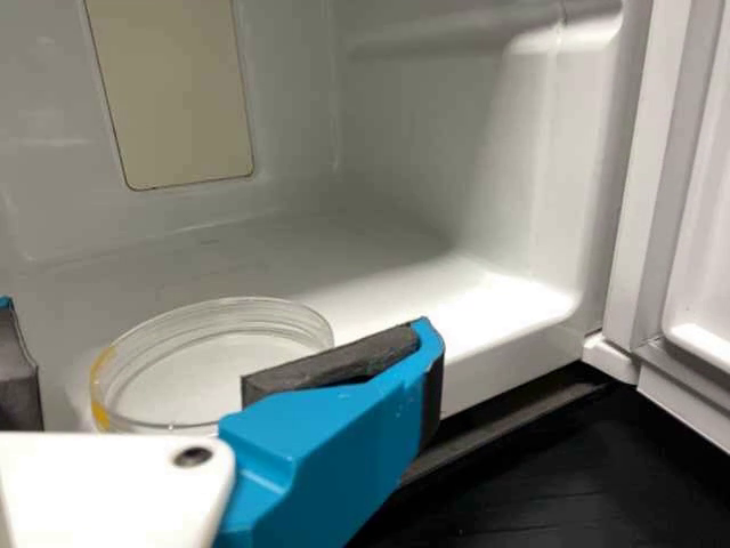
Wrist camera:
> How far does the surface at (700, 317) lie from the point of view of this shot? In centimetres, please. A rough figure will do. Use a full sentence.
The surface at (700, 317) lies at roughly 21cm from the camera.
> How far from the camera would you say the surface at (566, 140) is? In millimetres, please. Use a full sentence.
The distance from the camera to the surface at (566, 140) is 244mm.
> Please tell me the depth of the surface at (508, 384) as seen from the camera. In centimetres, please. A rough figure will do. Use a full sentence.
Seen from the camera, the surface at (508, 384) lies at a depth of 26cm.
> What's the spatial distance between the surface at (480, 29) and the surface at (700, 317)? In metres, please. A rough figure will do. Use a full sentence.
The real-world distance between the surface at (480, 29) and the surface at (700, 317) is approximately 0.18m.
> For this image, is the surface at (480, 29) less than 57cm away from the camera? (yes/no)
Yes
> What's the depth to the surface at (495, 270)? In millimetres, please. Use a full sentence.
In this image, the depth of the surface at (495, 270) is roughly 311mm.
